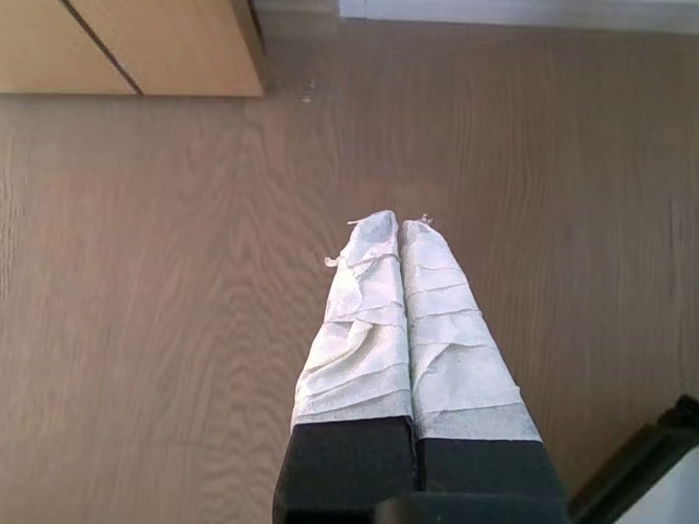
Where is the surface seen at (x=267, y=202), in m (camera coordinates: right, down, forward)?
(-0.099, -0.071, 0.660)

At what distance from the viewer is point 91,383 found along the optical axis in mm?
621

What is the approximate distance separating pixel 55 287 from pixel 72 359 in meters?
0.088

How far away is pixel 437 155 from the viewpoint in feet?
2.198

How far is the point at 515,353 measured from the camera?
0.625 metres

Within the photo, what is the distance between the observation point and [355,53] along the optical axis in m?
0.696

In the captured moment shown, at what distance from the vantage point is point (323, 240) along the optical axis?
2.134ft

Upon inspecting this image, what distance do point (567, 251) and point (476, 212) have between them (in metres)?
0.115

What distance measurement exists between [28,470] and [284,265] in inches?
14.36

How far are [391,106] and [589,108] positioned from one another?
0.797ft

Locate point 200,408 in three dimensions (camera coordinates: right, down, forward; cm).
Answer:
(-16.8, 16.4, 61.6)

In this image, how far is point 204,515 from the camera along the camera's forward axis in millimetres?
596

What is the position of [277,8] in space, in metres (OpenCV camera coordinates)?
(-0.087, -0.306, 0.660)

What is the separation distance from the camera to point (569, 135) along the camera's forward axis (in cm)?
67.3

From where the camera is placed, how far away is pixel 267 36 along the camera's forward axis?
0.701 meters

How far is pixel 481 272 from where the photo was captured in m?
0.642

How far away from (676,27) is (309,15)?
0.457 meters

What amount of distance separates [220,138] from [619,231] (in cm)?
49.1
